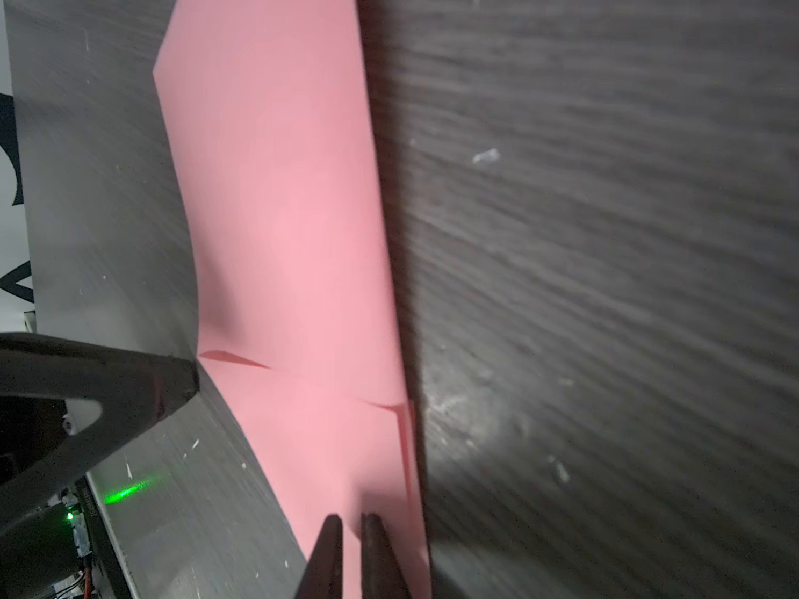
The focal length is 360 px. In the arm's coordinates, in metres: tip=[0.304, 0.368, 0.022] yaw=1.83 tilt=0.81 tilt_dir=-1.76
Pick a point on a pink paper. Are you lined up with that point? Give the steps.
Pink paper: pixel (291, 223)
Where the gripper would land if lowered straight down: (363, 522)
Offset right in the picture ≈ -0.012 m
Offset up in the picture ≈ 0.073 m
Picture right, in the arm's axes = (cos(yaw), sin(yaw)) = (cos(1.83), sin(1.83)) = (-0.256, 0.967)
Picture up, in the arm's axes = (-sin(yaw), cos(yaw)) = (-0.967, -0.256)
Move = offset right × picture right + offset up × picture up = -0.012 × (-0.256, 0.967) + 0.073 × (-0.967, -0.256) = (-0.068, -0.030) m
New position = tip + move = (0.304, 0.368) + (-0.068, -0.030) = (0.236, 0.338) m
Distance to move = √((-0.068)² + (-0.030)²) = 0.074 m
Lined up (within 0.02 m)? 0.074 ≥ 0.02, so no
